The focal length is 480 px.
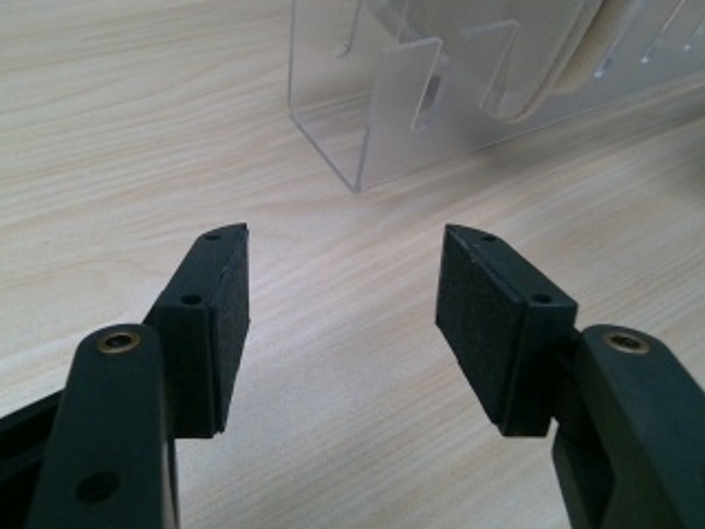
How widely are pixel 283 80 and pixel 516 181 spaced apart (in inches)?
5.40

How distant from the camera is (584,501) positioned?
69mm

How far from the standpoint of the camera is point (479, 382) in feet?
0.317

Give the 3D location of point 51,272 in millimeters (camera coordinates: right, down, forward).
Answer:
(-112, 3, 170)

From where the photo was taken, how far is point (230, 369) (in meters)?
0.089

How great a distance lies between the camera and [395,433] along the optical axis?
154 millimetres

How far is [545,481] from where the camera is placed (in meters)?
0.152

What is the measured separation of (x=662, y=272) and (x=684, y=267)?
0.040ft

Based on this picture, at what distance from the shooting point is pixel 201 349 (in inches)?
3.03

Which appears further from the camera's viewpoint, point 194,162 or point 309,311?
point 194,162

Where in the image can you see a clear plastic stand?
(377,122)

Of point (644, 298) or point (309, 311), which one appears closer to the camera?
point (309, 311)

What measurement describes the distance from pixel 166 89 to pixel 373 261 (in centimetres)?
15.0

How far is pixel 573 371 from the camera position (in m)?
0.079

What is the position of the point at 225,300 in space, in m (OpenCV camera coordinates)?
(-0.023, 0.007, 0.086)

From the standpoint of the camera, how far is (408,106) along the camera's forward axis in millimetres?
193

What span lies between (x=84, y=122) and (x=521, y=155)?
0.219 metres
